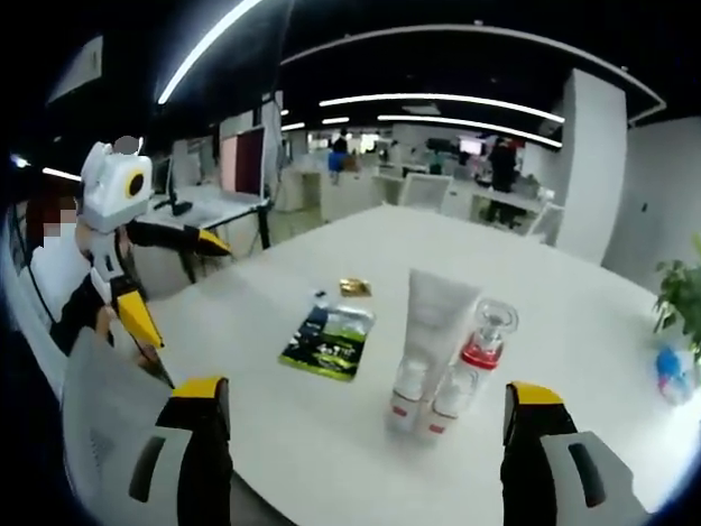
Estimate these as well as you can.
### Does pixel (x=388, y=184) appear deeper in the image than pixel (x=415, y=250)? (Y/N)
Y.

### how far away is pixel (x=295, y=172) from pixel (x=388, y=184)
That's roughly 1.576 m.

### From the camera, how far is pixel (x=236, y=113)?
0.550 m.

### From the camera's point of view, is pixel (x=295, y=172) more than 1.4 m away? (Y/N)
Y.

### Distance to pixel (x=402, y=159) exceeds distance to pixel (x=472, y=450) by how much?
Something like 4.247 m.

